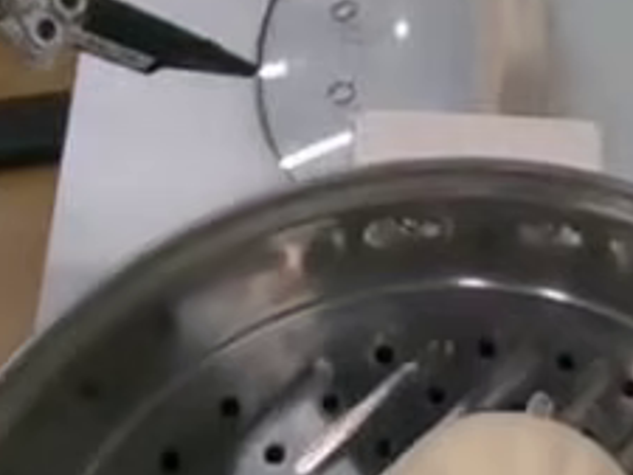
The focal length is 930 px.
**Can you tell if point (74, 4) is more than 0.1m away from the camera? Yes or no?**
yes

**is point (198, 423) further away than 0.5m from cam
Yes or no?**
no

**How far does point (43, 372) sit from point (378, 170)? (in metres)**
0.104m

